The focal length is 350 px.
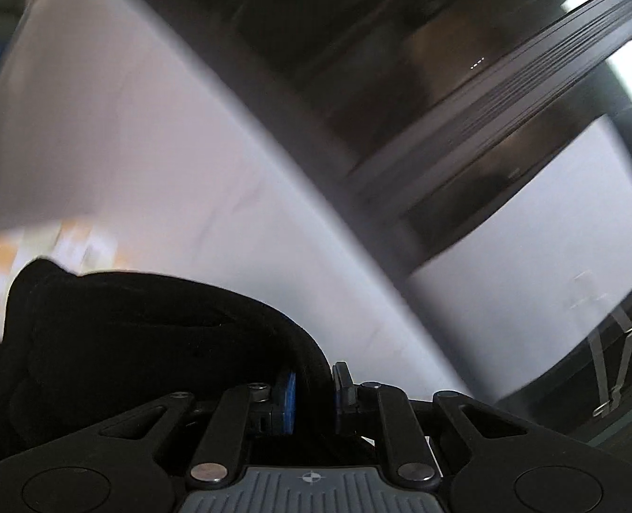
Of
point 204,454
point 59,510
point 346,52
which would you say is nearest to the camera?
point 59,510

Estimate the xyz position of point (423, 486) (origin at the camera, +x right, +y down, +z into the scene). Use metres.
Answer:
(0.020, 0.042, 0.052)

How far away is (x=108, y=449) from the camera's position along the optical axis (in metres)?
0.058

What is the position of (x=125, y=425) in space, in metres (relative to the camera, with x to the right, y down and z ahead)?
(-0.048, 0.042, 0.072)

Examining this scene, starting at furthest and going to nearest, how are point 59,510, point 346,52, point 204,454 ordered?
point 346,52
point 204,454
point 59,510

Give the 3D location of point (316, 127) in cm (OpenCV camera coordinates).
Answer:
(0.0, -17.3, 45.1)

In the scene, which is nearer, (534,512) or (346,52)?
(534,512)

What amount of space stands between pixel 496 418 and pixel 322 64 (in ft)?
1.557

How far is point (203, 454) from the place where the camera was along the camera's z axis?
6.2 cm

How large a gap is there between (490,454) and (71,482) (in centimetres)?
8.5

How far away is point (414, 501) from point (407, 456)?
0.044ft

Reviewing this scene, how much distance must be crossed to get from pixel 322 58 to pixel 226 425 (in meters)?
0.480

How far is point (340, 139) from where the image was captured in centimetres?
44.8

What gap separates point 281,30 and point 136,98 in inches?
9.24

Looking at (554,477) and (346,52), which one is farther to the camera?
(346,52)

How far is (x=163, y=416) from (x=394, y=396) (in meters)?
0.065

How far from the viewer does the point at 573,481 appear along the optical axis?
0.141ft

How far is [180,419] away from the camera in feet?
0.253

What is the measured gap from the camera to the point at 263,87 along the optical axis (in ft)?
1.469

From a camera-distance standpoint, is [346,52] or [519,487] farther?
[346,52]

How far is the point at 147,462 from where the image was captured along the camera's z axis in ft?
0.185

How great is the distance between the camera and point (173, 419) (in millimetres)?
76

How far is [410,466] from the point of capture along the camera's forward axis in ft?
0.190
